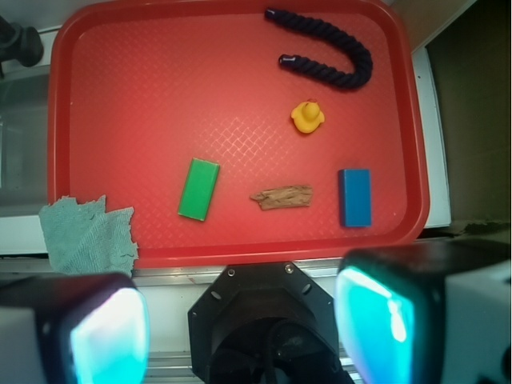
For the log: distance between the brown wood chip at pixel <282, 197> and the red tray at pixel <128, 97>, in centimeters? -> 19.6 centimeters.
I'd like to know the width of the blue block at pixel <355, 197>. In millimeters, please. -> 32 millimeters.
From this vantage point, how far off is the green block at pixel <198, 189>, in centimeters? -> 26.3 centimeters.
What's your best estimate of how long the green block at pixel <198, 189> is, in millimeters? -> 60 millimeters.
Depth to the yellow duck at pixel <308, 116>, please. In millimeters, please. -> 262 millimeters.
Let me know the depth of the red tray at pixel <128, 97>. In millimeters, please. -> 278 millimeters.
